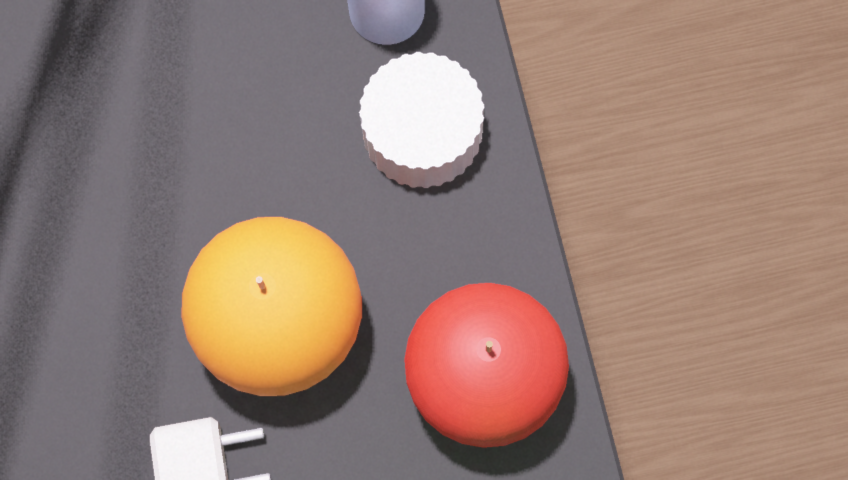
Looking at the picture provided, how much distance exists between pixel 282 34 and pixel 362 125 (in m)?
0.071

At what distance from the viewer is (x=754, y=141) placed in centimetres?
139.3

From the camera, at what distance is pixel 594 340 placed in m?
1.342

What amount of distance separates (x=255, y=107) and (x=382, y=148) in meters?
0.070

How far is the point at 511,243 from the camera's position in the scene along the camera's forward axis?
630mm

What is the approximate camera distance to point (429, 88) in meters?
0.621

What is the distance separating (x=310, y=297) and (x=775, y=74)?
3.123ft

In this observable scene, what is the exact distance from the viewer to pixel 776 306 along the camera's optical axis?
4.423ft

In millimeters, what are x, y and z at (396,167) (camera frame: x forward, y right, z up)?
(618, -12, 31)

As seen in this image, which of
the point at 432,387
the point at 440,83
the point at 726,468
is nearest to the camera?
the point at 432,387

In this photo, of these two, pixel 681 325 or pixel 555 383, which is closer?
pixel 555 383

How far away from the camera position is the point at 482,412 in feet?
1.827

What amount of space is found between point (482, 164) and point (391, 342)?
89mm

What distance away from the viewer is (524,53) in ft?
4.659

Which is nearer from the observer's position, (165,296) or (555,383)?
(555,383)

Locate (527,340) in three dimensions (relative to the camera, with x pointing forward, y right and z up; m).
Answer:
(0.559, 0.040, -0.039)

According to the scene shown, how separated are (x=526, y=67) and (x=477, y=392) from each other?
894 millimetres

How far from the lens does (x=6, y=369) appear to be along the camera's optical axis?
24.31 inches

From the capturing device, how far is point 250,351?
0.558 meters

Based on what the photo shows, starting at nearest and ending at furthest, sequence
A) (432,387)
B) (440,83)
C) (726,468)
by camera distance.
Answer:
(432,387), (440,83), (726,468)

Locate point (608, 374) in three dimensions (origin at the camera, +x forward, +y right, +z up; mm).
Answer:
(1333, 169, -123)

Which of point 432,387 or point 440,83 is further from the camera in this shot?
point 440,83

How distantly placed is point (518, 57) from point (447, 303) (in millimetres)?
876
